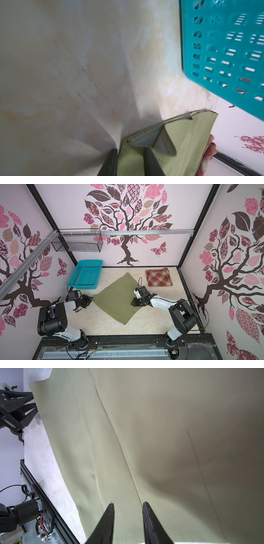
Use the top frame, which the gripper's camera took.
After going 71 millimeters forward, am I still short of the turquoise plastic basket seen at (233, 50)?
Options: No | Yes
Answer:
No
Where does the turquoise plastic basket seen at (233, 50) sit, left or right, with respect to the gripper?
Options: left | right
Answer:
right
